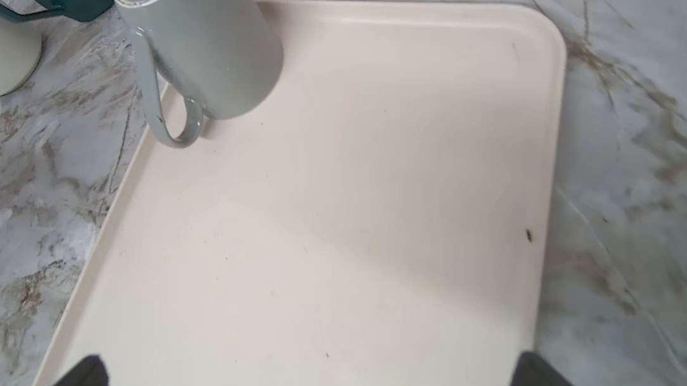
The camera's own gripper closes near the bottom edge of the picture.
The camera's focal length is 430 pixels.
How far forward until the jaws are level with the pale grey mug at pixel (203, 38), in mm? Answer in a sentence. Along where the gripper points, the separation between its tips and the pale grey mug at pixel (203, 38) is 185 millimeters.
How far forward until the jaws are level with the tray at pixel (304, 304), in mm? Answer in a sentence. Along where the gripper points, the separation between its tips and the tray at pixel (304, 304) is 113 millimeters.
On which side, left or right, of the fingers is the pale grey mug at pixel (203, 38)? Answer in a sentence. In this image, the pale grey mug at pixel (203, 38) sits on the gripper's left.
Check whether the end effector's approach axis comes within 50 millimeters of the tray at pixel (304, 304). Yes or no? no
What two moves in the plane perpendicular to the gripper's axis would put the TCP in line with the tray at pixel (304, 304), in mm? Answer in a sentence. The in-plane displacement from the gripper axis to the tray at pixel (304, 304) amounts to 5 millimeters to the left and 100 millimeters down.
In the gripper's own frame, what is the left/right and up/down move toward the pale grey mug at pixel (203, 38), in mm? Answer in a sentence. Aligning the claw with the pale grey mug at pixel (203, 38) in the end effector's frame takes 65 millimeters to the left and 23 millimeters up.
